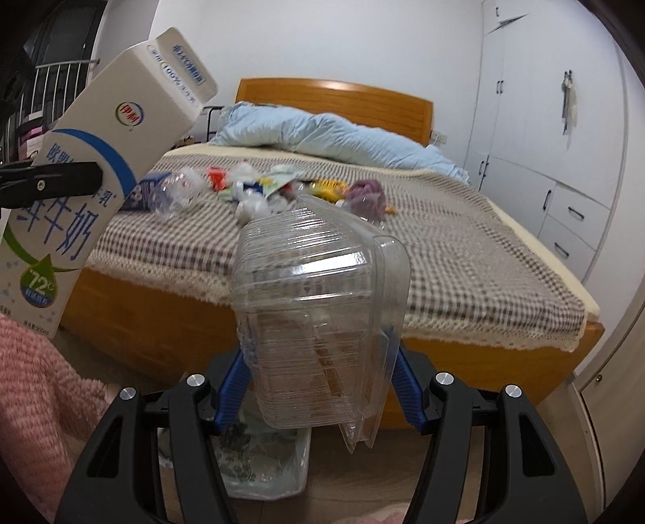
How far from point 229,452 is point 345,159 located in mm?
1111

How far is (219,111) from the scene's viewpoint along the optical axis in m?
1.695

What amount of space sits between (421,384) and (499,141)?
81.66 inches

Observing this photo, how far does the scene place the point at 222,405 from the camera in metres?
0.068

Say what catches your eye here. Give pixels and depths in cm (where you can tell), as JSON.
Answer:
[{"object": "clear plastic clamshell box", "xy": [319, 314]}, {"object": "clear bag", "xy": [278, 463]}, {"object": "bed", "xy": [463, 257], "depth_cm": 36.8}]

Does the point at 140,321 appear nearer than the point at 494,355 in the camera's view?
No

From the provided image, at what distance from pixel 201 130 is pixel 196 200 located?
75.22 inches

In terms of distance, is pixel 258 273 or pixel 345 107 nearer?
pixel 258 273

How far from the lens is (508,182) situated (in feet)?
4.126

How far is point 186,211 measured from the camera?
0.369 metres

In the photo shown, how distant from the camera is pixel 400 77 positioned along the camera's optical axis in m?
1.632

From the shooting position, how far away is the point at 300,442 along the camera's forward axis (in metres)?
0.346

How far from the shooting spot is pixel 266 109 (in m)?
1.291

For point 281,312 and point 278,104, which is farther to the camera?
point 278,104

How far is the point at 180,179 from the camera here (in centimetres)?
34.1

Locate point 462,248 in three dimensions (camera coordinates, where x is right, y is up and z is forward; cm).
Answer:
(26.0, 3.6, 40.2)

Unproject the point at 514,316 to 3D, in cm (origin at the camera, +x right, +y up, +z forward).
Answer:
(27.5, -6.8, 26.9)

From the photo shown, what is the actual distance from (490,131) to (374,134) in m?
1.310
